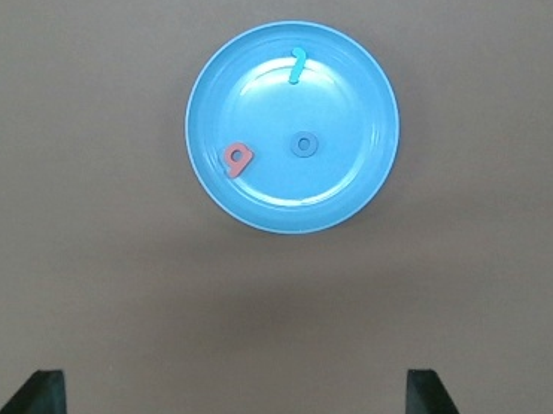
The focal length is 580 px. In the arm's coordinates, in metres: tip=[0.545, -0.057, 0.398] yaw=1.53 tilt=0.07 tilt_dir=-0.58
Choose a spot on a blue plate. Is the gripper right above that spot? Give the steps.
Blue plate: pixel (291, 106)
Spot straight below the gripper: (279, 168)
Gap right in the image ≈ 0.013 m
Gap up in the image ≈ 0.059 m
Image right, in the arm's axes = (cos(yaw), sin(yaw)) = (cos(1.53), sin(1.53)) = (0.041, 0.999)
Image up, in the arm's axes = (-sin(yaw), cos(yaw)) = (-0.999, 0.041)
Move = gap right × image right + gap up × image up = 0.013 × (0.041, 0.999) + 0.059 × (-0.999, 0.041) = (-0.058, 0.015) m
Goal = tip + move = (0.545, -0.057) + (-0.058, 0.015) = (0.487, -0.042) m
Distance to move = √((-0.058)² + 0.015²) = 0.060 m
Lined up (within 0.02 m)? 0.060 ≥ 0.02, so no
